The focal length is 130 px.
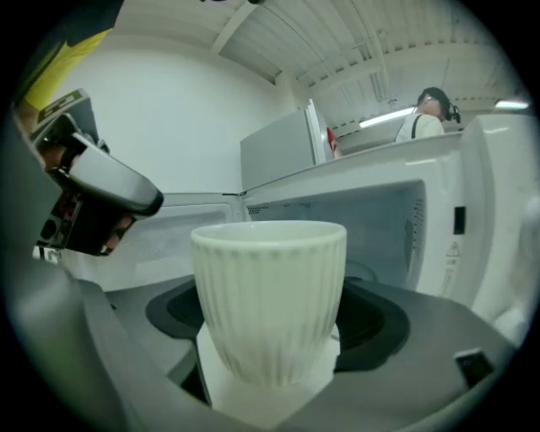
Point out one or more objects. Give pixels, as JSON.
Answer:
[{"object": "cup", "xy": [271, 295]}]

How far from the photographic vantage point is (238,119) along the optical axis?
96.3 centimetres

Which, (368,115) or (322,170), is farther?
(368,115)

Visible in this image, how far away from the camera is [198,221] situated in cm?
21.3

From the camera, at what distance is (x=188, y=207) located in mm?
196

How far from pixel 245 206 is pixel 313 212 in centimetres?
24.5

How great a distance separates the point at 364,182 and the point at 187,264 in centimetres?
28.4

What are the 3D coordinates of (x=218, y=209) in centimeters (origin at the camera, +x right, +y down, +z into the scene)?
(-10.1, -1.0, 23.8)

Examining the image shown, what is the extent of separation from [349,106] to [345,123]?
650mm

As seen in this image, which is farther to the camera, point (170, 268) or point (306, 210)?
point (306, 210)

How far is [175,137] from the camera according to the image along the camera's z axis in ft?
2.071

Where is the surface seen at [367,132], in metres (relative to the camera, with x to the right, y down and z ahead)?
(2.492, -2.139, 2.478)

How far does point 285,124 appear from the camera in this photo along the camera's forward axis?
0.616 metres

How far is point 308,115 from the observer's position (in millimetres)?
531

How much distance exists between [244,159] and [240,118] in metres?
0.515

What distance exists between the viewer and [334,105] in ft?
6.430

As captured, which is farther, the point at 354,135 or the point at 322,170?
the point at 354,135

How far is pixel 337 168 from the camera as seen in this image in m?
0.123
